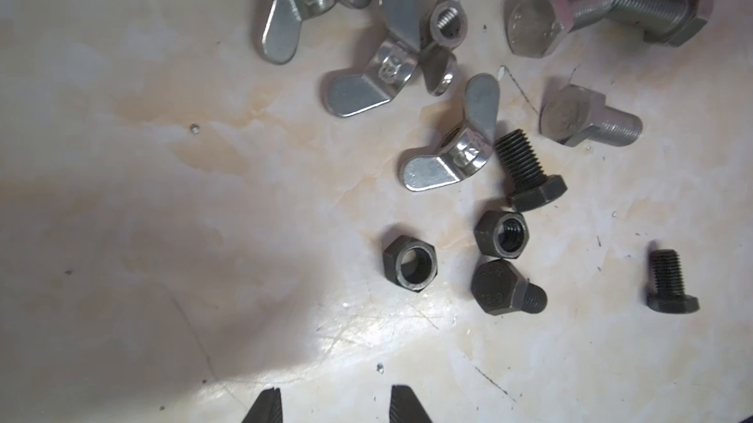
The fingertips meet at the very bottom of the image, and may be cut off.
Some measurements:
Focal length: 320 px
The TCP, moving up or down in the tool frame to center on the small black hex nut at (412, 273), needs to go 8 mm up.
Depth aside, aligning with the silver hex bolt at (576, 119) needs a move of 110 mm to the right and 64 mm up.
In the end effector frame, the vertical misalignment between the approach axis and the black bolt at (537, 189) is 40 mm up.
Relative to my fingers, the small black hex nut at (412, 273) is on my right.
